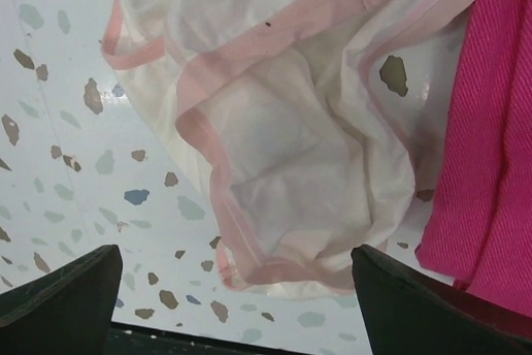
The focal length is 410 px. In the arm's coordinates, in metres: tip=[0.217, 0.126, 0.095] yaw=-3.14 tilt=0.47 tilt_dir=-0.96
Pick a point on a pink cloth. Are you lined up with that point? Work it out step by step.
Pink cloth: at (492, 232)
Where the gripper would land: (255, 210)
Error right in the image ~ 0.099 m
Error up in the image ~ -0.006 m
Image right, in the arm's axes = (cos(yaw), sin(yaw)) = (cos(-3.14), sin(-3.14)) = (-1.000, -0.002)
Image up, in the arm's axes = (-sin(yaw), cos(yaw)) = (0.002, -1.000)
Move = error right * image right + error up * image up = 0.099 * (-1.000, -0.002) + (-0.006) * (0.002, -1.000) = (-0.099, 0.006) m
Goal = tip + move = (0.217, 0.126) + (-0.099, 0.006) = (0.118, 0.132) m
Distance to move = sqrt((-0.099)**2 + 0.006**2) = 0.099 m
Lined up (within 0.02 m)? 0.099 >= 0.02, so no
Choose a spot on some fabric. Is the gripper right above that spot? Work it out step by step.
Fabric: at (269, 121)
Where the gripper would land: (255, 210)
Error right in the image ~ 0.003 m
Error up in the image ~ 0.037 m
Image right, in the arm's axes = (cos(yaw), sin(yaw)) = (cos(-3.14), sin(-3.14)) = (-1.000, -0.002)
Image up, in the arm's axes = (-sin(yaw), cos(yaw)) = (0.002, -1.000)
Move = error right * image right + error up * image up = 0.003 * (-1.000, -0.002) + 0.037 * (0.002, -1.000) = (-0.003, -0.037) m
Goal = tip + move = (0.217, 0.126) + (-0.003, -0.037) = (0.214, 0.089) m
Distance to move = sqrt((-0.003)**2 + (-0.037)**2) = 0.037 m
Lined up (within 0.02 m)? 0.037 >= 0.02, so no
